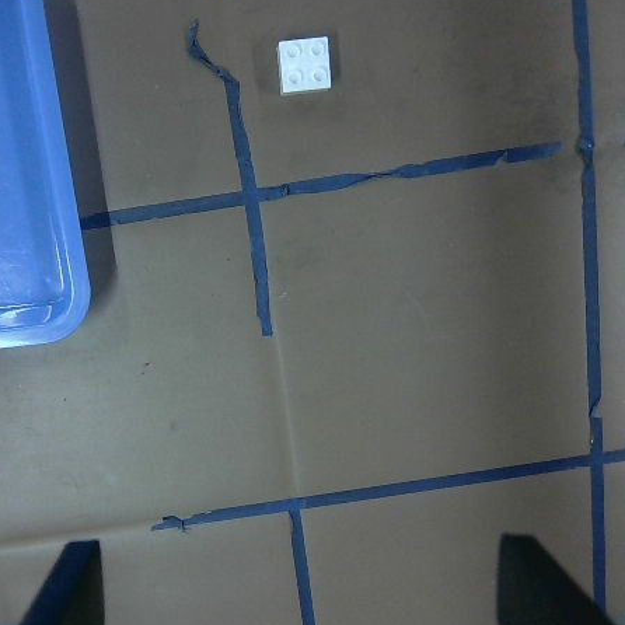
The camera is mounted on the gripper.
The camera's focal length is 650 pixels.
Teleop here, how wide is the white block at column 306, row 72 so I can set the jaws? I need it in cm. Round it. 3 centimeters
